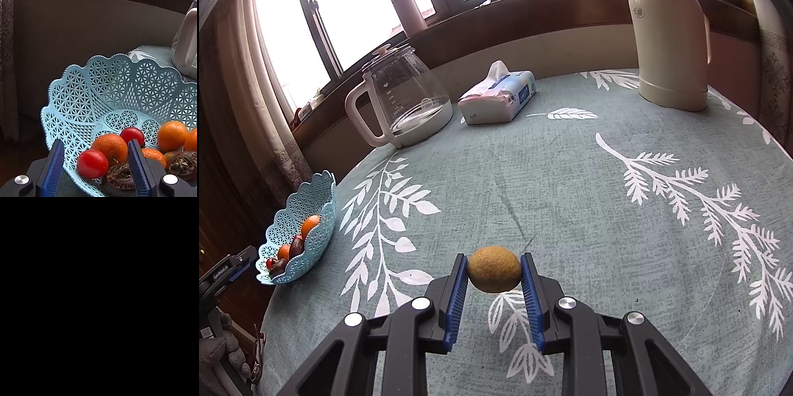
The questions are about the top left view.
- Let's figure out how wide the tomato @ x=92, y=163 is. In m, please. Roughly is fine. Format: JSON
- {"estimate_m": 0.03}
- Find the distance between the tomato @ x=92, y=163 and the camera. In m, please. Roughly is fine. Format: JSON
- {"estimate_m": 0.15}
